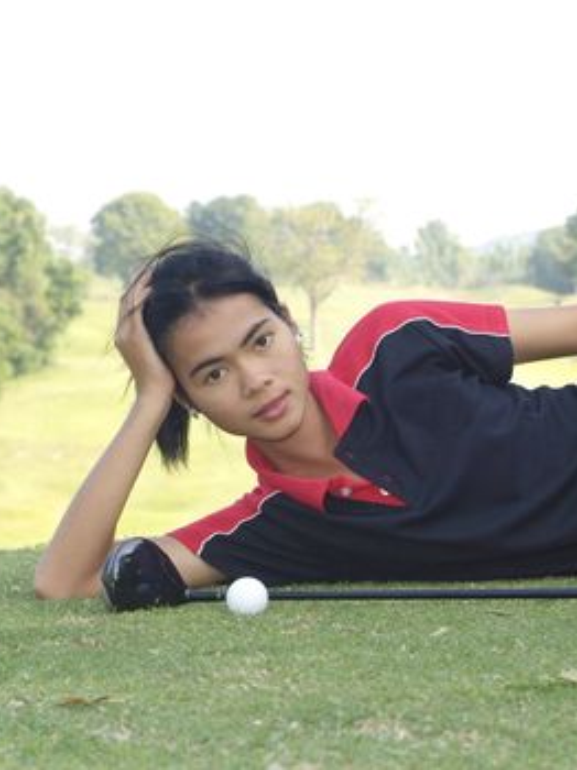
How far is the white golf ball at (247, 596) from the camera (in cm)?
355.5
